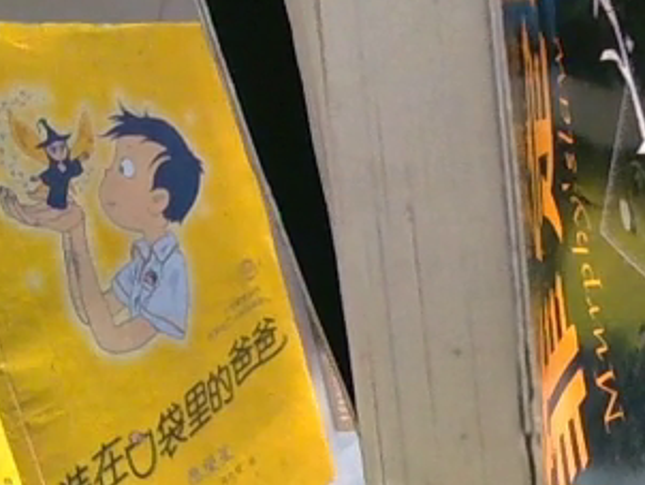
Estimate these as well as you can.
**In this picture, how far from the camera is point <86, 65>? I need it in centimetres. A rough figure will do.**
Roughly 31 centimetres.

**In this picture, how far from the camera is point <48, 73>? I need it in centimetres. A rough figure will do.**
Roughly 30 centimetres.

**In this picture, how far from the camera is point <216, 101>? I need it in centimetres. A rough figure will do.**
Roughly 36 centimetres.

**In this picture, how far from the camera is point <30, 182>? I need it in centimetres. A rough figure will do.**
Roughly 29 centimetres.

